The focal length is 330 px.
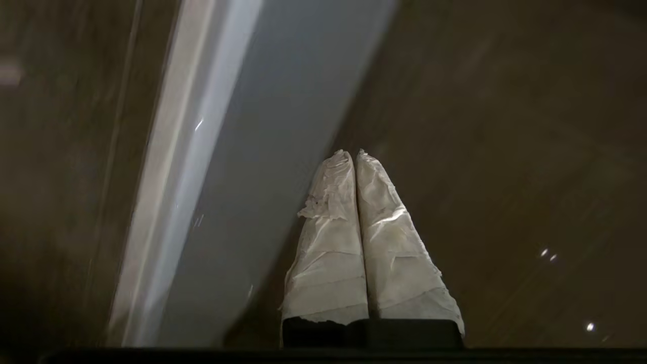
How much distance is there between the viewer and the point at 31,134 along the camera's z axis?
0.507 meters

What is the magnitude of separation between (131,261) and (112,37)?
33.4 centimetres

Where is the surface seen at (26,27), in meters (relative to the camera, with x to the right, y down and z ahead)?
(-0.412, -0.216, 0.453)

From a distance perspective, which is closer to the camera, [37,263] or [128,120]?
[128,120]

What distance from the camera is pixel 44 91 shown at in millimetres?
474

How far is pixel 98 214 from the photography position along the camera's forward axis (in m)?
0.507

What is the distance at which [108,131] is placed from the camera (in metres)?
0.461

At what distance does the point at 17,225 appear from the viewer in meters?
0.573

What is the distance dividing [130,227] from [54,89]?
0.226 metres

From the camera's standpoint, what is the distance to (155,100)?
42.8 centimetres

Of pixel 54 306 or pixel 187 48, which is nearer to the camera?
pixel 187 48

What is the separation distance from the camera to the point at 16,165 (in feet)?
1.762

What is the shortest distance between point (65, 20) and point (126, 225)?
292 millimetres

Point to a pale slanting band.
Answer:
(242,151)

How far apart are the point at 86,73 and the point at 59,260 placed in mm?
336

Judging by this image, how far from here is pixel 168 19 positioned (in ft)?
1.298

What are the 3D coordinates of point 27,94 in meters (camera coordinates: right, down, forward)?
(-0.443, -0.133, 0.487)
